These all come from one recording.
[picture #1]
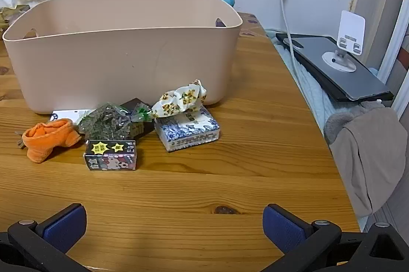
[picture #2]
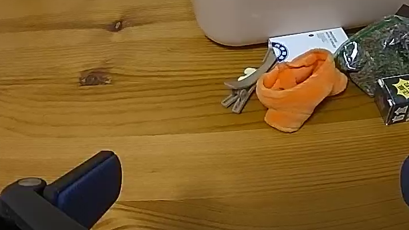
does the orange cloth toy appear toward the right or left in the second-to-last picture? left
